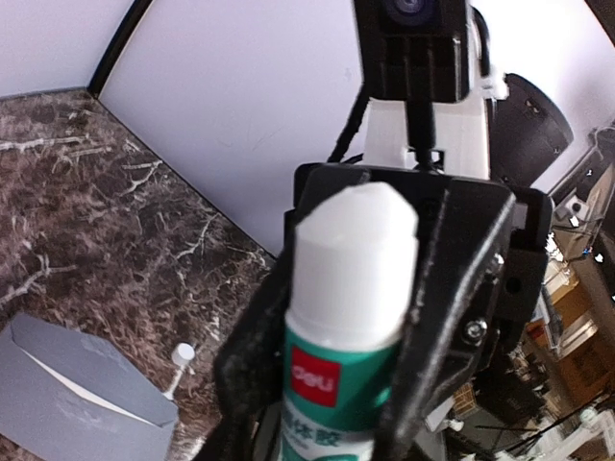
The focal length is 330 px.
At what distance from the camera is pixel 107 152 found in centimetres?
56.0

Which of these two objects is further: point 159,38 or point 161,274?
point 159,38

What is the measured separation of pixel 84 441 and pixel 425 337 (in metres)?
0.352

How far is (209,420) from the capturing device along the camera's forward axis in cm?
36.2

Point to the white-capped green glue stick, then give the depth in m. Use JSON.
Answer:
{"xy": [353, 279], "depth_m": 0.048}

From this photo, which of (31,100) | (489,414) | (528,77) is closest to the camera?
(31,100)

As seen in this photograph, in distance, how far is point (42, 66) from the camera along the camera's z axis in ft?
1.602

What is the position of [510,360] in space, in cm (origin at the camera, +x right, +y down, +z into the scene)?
(219.1, 133.3, 275.9)

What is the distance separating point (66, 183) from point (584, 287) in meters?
6.147

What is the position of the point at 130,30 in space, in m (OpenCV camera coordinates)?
(-0.414, -0.493, 0.629)

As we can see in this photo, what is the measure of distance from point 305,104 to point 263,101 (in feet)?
0.291

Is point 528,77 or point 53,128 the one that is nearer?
point 53,128

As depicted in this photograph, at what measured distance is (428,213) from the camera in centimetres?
9.9

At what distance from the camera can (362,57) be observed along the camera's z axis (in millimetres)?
94

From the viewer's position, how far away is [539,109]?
5.19 inches

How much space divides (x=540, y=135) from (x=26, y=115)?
0.731m

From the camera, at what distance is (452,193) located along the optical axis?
8.3 cm

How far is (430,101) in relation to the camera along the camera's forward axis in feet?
0.301
